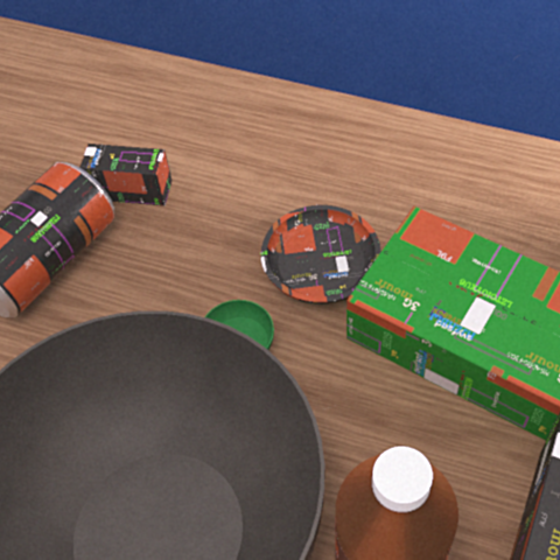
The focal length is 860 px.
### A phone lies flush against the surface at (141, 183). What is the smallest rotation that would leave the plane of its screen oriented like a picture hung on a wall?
0°.

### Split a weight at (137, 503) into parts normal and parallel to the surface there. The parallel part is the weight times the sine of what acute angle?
0°.

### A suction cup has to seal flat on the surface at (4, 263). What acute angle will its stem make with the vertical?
33°.

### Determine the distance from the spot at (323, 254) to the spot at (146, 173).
6 inches.

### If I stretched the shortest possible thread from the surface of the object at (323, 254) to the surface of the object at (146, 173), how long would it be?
4 inches.

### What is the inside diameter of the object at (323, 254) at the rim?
4 inches.

